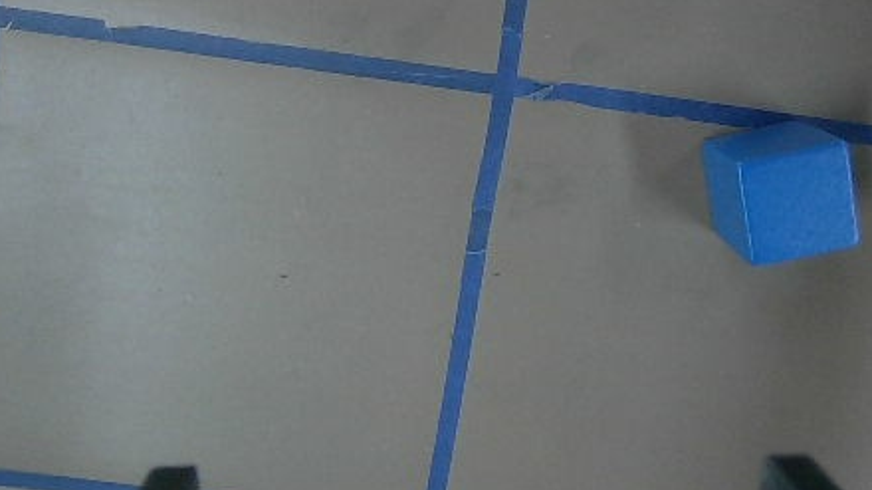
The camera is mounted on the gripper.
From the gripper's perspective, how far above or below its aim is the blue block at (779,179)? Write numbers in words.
up: two centimetres

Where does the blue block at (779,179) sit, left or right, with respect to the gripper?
right

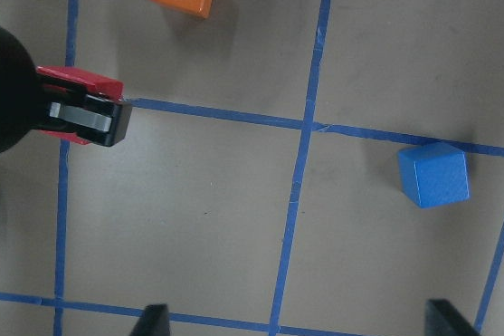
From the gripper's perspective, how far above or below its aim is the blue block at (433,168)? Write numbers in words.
up: two centimetres

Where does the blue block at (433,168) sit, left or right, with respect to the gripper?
right

